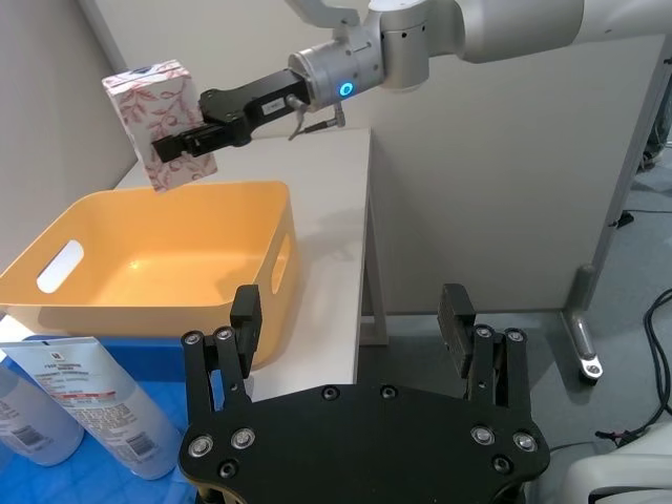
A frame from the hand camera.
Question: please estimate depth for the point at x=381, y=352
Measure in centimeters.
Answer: 122 cm, roughly.

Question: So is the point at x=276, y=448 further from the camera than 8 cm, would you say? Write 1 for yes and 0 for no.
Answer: 1

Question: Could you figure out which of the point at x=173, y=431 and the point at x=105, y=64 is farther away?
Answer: The point at x=105, y=64 is further.

